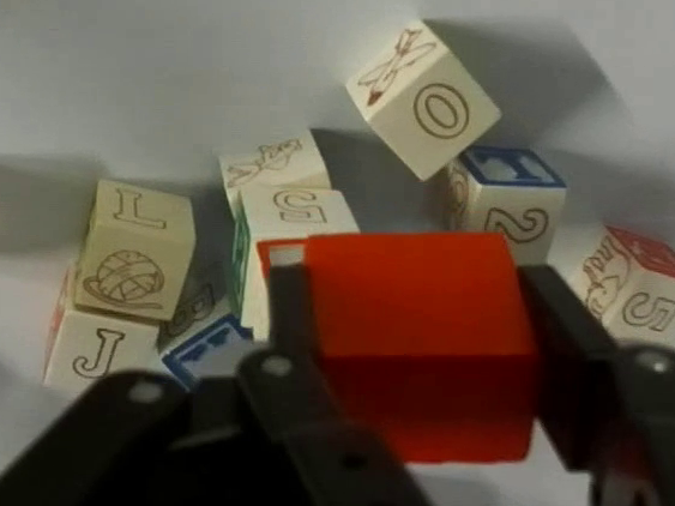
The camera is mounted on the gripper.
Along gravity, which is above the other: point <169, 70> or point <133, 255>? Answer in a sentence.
The one that's higher is point <133, 255>.
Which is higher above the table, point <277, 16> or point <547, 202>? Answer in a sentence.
Of point <277, 16> and point <547, 202>, point <547, 202> is higher.
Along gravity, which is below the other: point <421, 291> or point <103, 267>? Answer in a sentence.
The one that's lower is point <103, 267>.
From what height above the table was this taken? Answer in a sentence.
The camera is 25.9 centimetres above the table.
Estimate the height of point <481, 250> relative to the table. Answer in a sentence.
Relative to the table, the height of point <481, 250> is 12.3 centimetres.
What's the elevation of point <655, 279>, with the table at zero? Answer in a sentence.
Relative to the table, the height of point <655, 279> is 3.1 centimetres.
